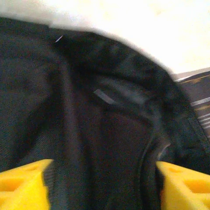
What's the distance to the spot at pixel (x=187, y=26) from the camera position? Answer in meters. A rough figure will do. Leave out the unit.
0.31
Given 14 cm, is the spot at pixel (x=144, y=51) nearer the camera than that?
No
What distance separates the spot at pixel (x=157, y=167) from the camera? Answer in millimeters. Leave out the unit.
89
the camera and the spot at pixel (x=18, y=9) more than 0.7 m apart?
No
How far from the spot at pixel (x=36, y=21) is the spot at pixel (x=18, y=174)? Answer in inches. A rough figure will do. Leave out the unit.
10
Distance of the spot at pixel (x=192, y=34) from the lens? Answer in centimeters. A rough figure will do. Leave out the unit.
31
